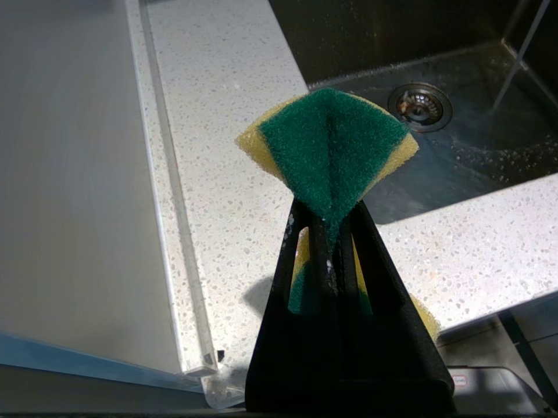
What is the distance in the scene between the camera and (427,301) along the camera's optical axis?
0.296 metres

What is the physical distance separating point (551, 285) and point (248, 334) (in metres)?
0.250

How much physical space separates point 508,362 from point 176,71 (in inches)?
41.49

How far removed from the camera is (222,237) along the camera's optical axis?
0.339m

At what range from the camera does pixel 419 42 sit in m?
0.694

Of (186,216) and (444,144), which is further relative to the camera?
(444,144)

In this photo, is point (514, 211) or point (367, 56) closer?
point (514, 211)

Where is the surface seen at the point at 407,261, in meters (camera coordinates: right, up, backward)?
(0.108, -0.044, -0.314)

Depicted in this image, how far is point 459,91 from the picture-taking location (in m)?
0.696

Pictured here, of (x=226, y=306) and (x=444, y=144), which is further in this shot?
(x=444, y=144)

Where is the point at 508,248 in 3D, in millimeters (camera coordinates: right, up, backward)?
(196, -34, -314)

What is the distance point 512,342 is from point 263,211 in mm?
974

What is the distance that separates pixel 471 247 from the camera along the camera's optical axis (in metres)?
0.316

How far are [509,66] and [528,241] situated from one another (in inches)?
21.79

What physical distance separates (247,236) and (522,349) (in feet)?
3.225

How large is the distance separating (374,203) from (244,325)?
36.3cm

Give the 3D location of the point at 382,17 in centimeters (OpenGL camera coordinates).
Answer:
(17.3, 32.1, -63.0)

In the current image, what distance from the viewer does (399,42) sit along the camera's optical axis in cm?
68.6

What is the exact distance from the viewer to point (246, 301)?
31.1cm

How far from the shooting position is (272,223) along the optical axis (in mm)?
342

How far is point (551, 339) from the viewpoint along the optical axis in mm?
870
